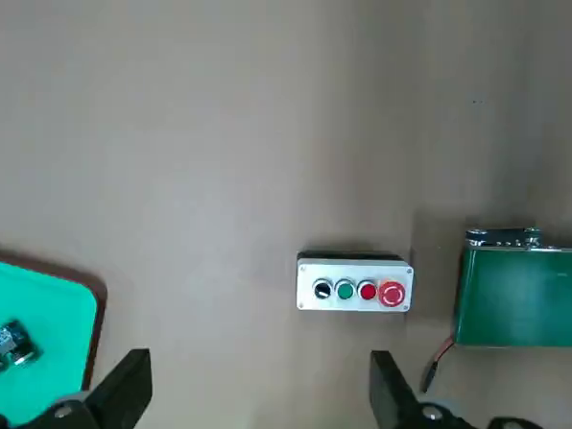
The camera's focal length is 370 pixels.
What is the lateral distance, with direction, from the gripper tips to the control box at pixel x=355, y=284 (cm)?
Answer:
right 10.9 centimeters
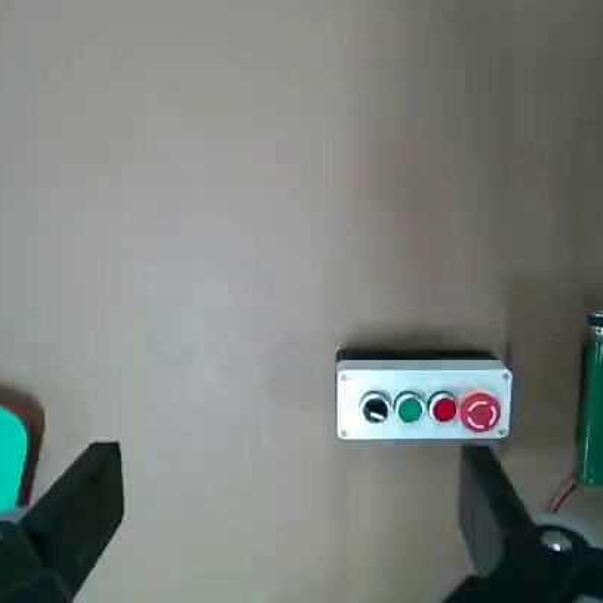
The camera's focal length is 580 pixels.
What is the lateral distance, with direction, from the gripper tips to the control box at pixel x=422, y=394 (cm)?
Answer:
right 9.6 centimeters
